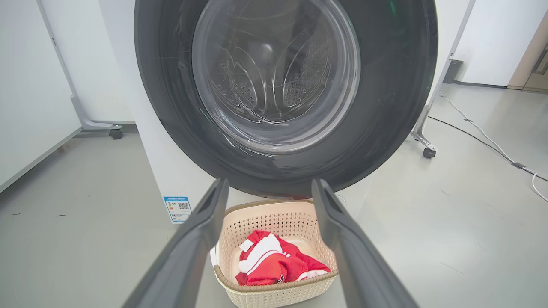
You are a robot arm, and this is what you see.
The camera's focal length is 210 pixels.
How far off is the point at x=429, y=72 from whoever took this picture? It's roughly 27.4 cm from the lens.
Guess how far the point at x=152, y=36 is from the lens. About 35.5 cm.
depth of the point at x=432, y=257 59.2 cm, roughly.
